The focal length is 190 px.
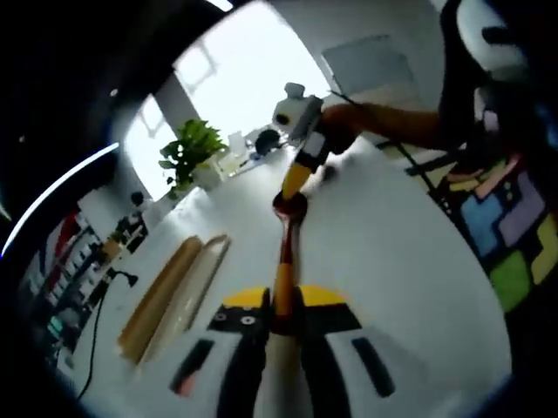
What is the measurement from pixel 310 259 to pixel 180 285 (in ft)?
0.627

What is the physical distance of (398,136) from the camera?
245 millimetres

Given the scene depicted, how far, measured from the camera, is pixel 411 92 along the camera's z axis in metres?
1.415

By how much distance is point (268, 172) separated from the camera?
461mm

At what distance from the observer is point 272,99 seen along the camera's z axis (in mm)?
2042

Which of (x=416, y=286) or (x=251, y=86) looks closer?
(x=416, y=286)

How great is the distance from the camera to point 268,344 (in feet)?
0.308

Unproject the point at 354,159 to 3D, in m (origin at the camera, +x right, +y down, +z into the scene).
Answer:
(0.108, -0.073, 0.262)

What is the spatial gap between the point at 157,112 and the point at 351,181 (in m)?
3.503

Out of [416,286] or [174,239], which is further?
[174,239]

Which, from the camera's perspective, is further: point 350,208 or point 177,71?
point 177,71

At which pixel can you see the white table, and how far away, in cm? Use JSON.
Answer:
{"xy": [375, 261], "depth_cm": 10.9}

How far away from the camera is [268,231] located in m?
0.217

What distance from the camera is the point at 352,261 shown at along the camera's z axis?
0.120 m

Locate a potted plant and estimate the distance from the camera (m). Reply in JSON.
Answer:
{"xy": [188, 150], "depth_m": 0.777}

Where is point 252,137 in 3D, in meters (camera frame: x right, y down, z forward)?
(-0.430, -0.923, 2.279)

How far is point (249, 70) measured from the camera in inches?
72.25

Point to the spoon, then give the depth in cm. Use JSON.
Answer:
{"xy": [285, 252], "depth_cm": 15.4}

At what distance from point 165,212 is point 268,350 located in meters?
2.550

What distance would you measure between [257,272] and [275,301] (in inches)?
2.45
